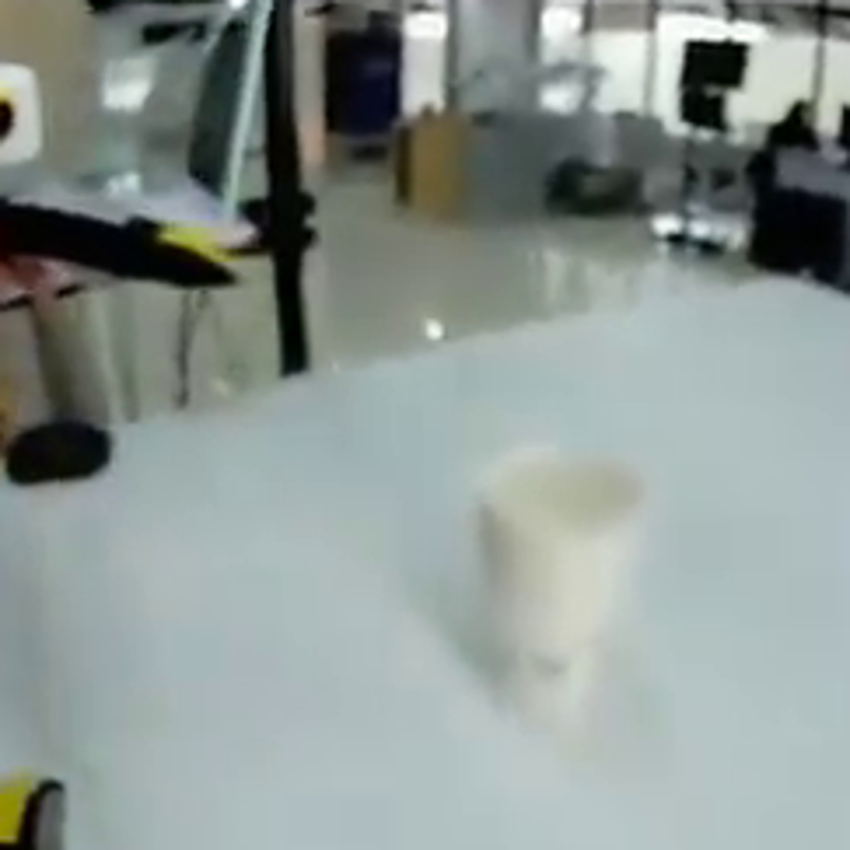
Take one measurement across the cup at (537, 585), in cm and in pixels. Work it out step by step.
Actual size ~ 5.9 cm
Opposite edges: (488, 578), (619, 598)
Size in the image = sqrt((619 - 488)**2 + (598 - 578)**2) = 133 px
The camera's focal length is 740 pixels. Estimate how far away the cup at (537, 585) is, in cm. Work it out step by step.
Depth = focal length * actual size / size in the image = 740 * 5.9 / 133 = 32.8 cm
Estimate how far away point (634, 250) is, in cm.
489.7
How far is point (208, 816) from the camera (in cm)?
27.9
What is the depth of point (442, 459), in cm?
56.6
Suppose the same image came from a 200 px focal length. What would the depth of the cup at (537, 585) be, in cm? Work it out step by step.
Depth = focal length * actual size / size in the image = 200 * 5.9 / 133 = 8.9 cm
